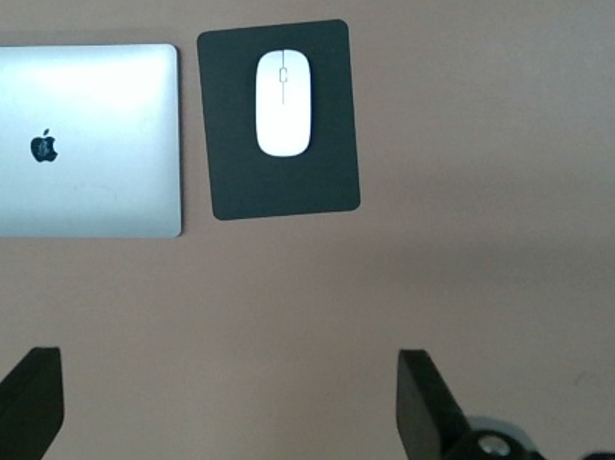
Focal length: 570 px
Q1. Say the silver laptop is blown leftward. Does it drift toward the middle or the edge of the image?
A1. the edge

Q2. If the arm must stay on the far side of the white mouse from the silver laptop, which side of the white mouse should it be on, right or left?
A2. right

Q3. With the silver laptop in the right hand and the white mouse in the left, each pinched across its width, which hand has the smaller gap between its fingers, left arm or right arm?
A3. left arm

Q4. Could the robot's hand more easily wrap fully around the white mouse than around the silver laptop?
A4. yes

